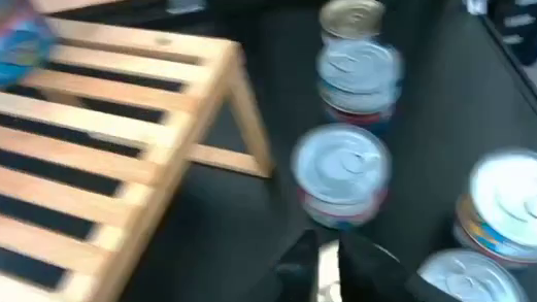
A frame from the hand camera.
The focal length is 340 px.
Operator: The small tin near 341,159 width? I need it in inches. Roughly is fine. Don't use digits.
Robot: Three inches.
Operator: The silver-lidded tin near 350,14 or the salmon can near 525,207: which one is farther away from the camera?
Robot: The silver-lidded tin.
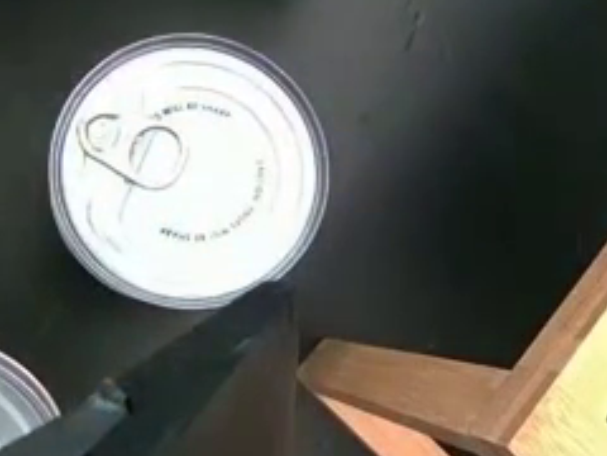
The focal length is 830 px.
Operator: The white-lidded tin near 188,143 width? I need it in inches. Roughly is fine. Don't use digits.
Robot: Three inches.
